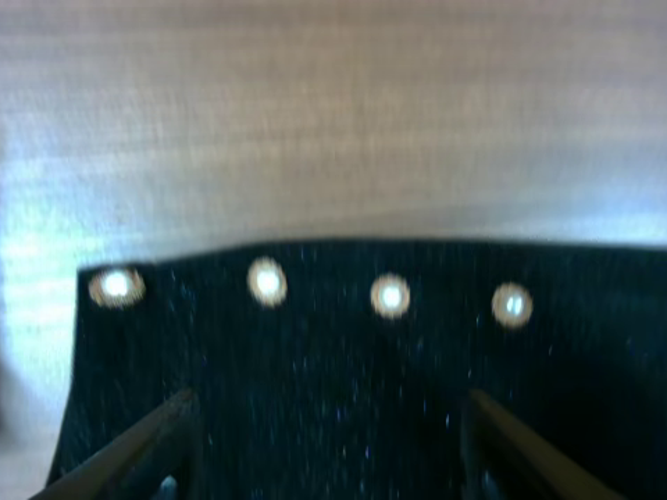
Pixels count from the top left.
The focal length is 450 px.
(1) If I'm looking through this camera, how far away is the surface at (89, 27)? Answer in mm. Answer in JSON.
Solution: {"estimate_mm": 264}
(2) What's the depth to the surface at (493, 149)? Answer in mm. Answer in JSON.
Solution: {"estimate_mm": 302}
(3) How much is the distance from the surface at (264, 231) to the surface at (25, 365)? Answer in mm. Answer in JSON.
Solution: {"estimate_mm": 150}
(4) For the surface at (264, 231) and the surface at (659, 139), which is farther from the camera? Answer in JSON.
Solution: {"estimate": "surface at (659, 139)"}
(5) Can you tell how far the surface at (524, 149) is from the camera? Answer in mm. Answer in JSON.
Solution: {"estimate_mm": 306}
